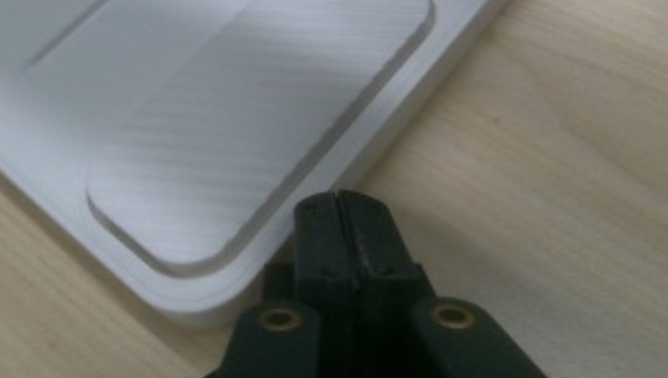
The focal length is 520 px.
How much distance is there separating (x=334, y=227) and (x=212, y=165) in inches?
1.59

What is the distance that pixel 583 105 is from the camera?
13.4cm

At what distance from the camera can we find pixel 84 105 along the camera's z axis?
4.90 inches

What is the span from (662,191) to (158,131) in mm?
116

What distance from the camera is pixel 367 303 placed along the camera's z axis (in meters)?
0.07

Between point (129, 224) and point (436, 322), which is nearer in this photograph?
point (436, 322)

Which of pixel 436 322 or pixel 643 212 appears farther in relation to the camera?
pixel 643 212

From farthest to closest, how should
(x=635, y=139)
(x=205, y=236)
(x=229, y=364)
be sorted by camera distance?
(x=635, y=139)
(x=205, y=236)
(x=229, y=364)

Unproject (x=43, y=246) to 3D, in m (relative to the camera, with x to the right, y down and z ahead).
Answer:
(-0.071, 0.014, 0.121)

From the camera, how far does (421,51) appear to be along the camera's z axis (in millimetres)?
126

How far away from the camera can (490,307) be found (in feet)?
0.37

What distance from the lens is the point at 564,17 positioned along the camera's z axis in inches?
5.72

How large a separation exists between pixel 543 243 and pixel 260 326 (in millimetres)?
77

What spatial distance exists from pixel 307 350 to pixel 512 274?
68mm

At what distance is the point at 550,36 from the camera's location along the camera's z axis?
143 millimetres

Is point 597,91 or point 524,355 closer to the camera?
point 524,355

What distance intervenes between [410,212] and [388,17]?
0.158 feet

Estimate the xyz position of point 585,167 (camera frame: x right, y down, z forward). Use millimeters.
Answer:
(59, -5, 127)

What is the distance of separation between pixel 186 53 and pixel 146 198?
0.04 meters

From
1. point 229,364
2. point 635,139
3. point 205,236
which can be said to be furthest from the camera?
point 635,139

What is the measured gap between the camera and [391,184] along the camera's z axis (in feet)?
0.41

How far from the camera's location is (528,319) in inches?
4.42

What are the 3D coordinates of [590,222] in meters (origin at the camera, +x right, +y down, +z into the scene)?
(0.057, 0.008, 0.121)
